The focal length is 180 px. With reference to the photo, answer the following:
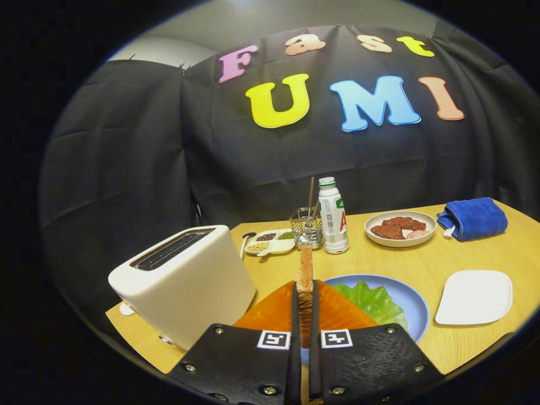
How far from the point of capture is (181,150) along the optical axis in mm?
962

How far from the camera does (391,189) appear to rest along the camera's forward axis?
63.8cm

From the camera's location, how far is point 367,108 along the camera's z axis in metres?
0.606

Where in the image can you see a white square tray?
[475,297]

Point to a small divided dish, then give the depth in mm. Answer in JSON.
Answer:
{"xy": [272, 241], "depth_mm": 542}

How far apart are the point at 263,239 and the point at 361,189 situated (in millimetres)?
462

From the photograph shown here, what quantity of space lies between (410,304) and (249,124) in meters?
0.937

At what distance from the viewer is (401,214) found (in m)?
0.475

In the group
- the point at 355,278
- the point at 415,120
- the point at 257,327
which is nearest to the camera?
the point at 257,327

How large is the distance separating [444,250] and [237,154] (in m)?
0.900

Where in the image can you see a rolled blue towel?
[473,218]

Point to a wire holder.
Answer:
(305,228)

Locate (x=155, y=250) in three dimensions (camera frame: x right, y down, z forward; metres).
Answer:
(-0.186, 0.080, 0.241)

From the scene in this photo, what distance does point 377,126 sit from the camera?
607 millimetres

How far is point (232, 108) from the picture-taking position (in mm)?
831

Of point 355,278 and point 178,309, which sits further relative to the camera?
point 355,278

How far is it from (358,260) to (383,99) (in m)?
0.746

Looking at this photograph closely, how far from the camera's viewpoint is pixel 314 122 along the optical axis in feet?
2.344

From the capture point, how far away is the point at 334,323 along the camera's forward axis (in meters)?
0.071

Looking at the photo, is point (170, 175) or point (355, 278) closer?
point (355, 278)

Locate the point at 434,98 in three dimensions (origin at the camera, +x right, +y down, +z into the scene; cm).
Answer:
(70.0, -58.0, 43.4)

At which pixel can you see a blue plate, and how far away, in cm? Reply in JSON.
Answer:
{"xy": [414, 307], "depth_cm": 15.2}

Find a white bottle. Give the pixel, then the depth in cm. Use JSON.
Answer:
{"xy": [333, 216], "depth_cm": 40.1}
